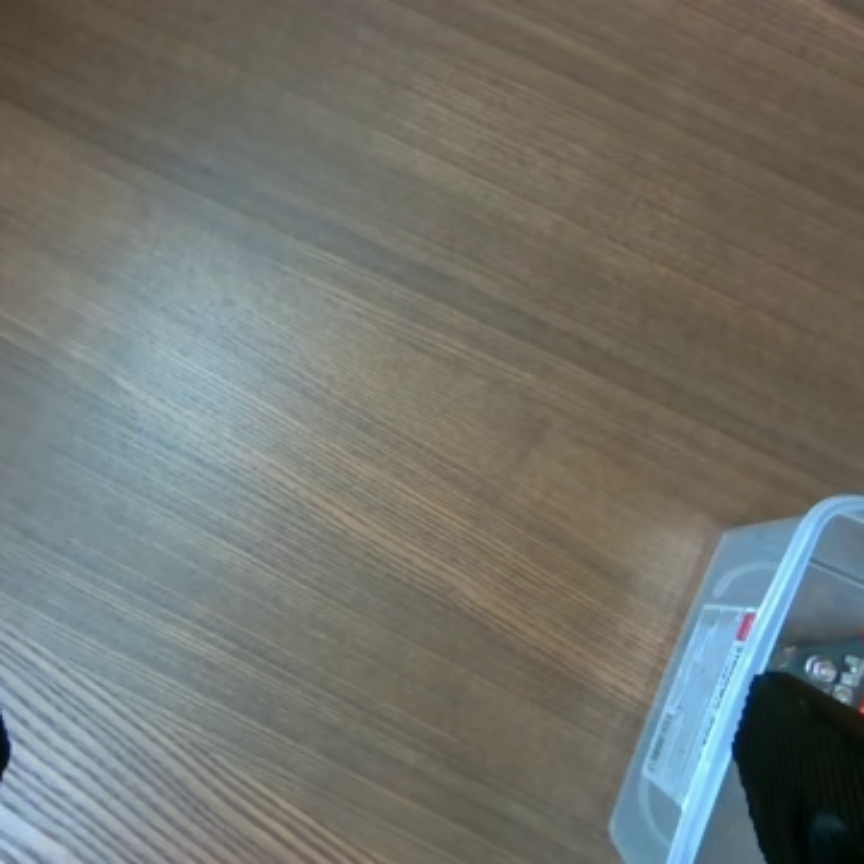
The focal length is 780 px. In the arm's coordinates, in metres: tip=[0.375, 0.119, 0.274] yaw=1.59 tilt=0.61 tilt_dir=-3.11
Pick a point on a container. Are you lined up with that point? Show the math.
Container: pixel (853, 567)
Going straight down, the gripper lands at: (379, 592)
Gap right in the image ≈ 0.229 m
Gap up in the image ≈ 0.015 m
Image right, in the arm's axes = (cos(yaw), sin(yaw)) = (cos(1.59), sin(1.59)) = (-0.019, 1.000)
Image up, in the arm's axes = (-sin(yaw), cos(yaw)) = (-1.000, -0.019)
Move = gap right × image right + gap up × image up = 0.229 × (-0.019, 1.000) + 0.015 × (-1.000, -0.019) = (-0.019, 0.229) m
Goal = tip + move = (0.375, 0.119) + (-0.019, 0.229) = (0.356, 0.348) m
Distance to move = √((-0.019)² + 0.229²) = 0.230 m
Lined up (within 0.02 m)? 0.230 ≥ 0.02, so no
